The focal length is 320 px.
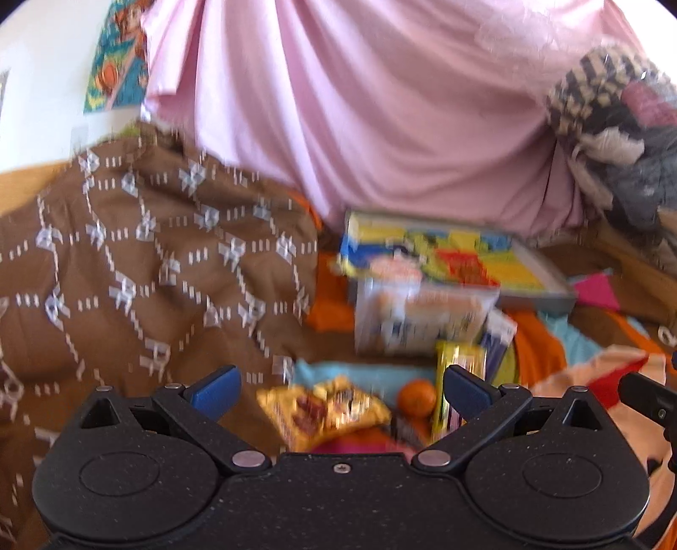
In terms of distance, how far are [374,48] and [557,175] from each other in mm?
491

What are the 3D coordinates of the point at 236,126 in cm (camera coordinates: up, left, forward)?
(29.4, 18.8, 48.8)

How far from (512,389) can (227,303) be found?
0.268 meters

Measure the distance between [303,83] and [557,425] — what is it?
0.595 m

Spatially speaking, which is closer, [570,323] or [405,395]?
[405,395]

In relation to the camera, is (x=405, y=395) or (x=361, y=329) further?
(x=361, y=329)

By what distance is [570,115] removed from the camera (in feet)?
1.236

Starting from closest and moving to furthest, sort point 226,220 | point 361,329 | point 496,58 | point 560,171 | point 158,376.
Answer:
point 158,376, point 361,329, point 226,220, point 496,58, point 560,171

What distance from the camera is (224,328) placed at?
0.884 ft

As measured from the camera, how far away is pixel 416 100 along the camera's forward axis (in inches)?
20.25

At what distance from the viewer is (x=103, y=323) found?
0.220 m

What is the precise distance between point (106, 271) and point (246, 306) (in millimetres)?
149

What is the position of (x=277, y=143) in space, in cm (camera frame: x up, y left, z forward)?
(25.6, 11.1, 49.6)

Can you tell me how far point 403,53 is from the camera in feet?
1.527

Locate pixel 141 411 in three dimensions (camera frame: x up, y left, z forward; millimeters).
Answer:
(-36, 61, 77)

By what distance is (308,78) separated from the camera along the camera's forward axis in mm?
472

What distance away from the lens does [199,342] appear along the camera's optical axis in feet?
0.813

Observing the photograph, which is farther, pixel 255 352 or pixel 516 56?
pixel 516 56

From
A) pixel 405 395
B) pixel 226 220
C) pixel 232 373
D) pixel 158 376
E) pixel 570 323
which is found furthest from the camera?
pixel 570 323

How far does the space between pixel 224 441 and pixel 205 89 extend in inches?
22.84

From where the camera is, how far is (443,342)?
1.022 ft

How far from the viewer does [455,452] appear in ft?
0.202

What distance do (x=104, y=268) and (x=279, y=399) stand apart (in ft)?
0.668
